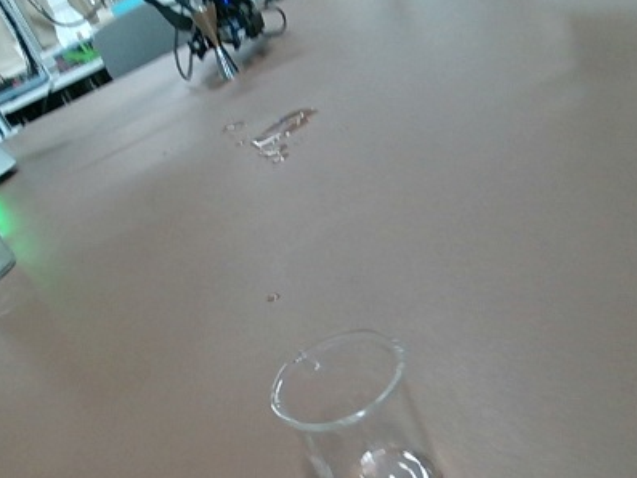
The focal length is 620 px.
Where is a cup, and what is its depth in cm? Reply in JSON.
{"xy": [339, 393], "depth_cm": 30.3}
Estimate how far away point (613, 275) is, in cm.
29.2
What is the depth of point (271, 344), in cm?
36.4
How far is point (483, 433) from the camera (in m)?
0.251
